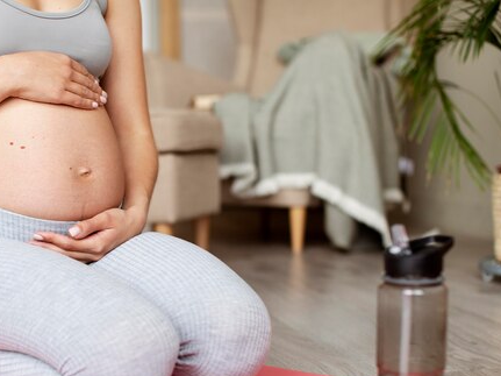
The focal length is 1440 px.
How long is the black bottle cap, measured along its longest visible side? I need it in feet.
0.3
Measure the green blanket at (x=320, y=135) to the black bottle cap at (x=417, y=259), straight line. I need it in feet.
6.6
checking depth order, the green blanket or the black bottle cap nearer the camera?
black bottle cap
